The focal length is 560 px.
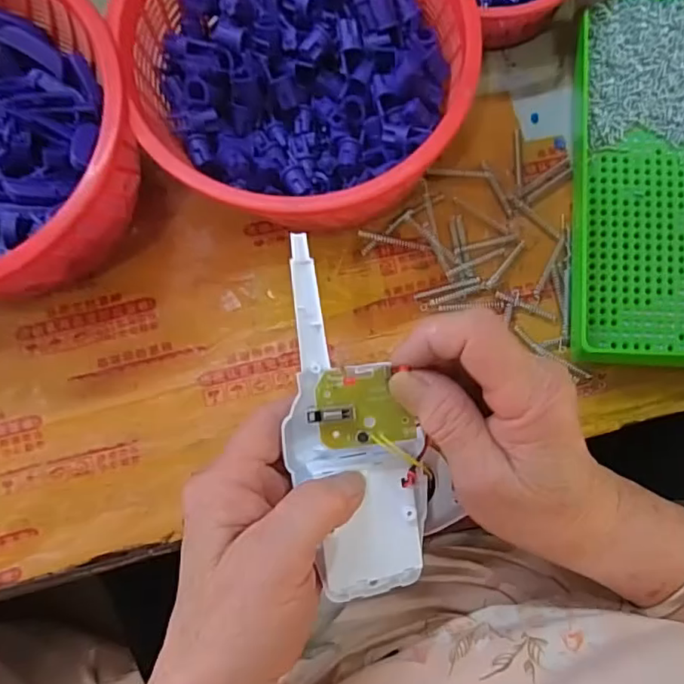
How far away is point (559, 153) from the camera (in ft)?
1.20

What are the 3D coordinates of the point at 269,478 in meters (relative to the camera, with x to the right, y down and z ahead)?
(-0.028, 0.060, 0.246)

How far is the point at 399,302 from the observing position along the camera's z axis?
35.5 centimetres

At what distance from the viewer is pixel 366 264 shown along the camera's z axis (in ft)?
1.20

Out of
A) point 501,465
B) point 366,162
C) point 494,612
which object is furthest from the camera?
point 366,162

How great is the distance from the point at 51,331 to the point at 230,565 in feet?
0.75

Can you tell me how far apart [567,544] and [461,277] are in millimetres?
179

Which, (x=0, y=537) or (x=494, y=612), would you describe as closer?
(x=494, y=612)

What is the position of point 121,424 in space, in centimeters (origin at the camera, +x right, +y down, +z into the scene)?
(-12.3, 5.2, 36.1)

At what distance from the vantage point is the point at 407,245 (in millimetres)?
364

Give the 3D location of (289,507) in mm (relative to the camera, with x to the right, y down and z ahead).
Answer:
(-18, 66, 224)

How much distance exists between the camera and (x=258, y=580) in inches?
8.21

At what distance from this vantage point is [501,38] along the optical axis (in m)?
0.37

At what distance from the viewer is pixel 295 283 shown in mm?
263

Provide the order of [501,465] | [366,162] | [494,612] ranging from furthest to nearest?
[366,162]
[494,612]
[501,465]

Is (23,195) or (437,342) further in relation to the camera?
(23,195)

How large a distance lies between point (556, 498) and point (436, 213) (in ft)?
0.68

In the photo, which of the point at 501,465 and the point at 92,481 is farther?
the point at 92,481

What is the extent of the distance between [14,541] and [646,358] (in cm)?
38.4

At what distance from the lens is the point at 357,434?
9.60 inches

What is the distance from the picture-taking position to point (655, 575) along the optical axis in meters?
0.23

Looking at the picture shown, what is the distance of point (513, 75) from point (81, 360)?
0.32 meters

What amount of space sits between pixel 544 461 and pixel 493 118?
0.25 m
